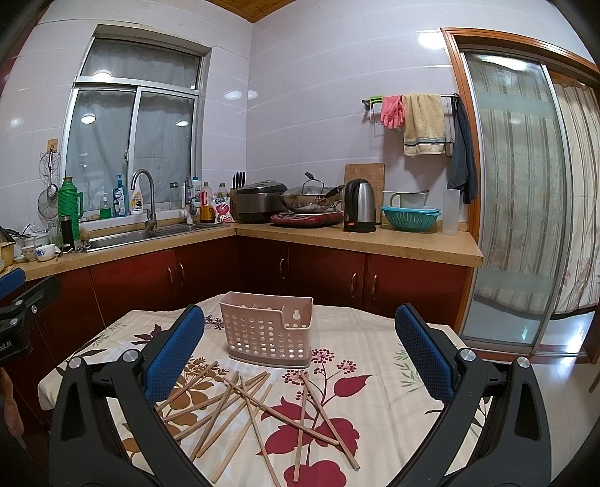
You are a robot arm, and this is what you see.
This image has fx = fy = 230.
If I drew a straight line from pixel <134, 159> to the scattered chopsticks near <257, 409>, how long would it be in metres? Answer: roughly 1.713m
How much distance separates the camera from the scattered chopsticks near <257, 409> in metres? Answer: roughly 0.319m
Can you tell how far pixel <291, 265> is from the camera in metres? Answer: roughly 1.018m
Camera distance of pixel <189, 147> in metres? Answer: roughly 1.624m
Depth of pixel <417, 239> from the viewer in metres? Answer: roughly 0.800m
How far off is the pink perforated utensil holder near <268, 328> from whoever took this picture in metres? Answer: roughly 0.423m
Taking depth into account, what's the distance between the pink perforated utensil holder near <268, 328> and pixel <162, 168> in metres? Answer: roughly 1.609m
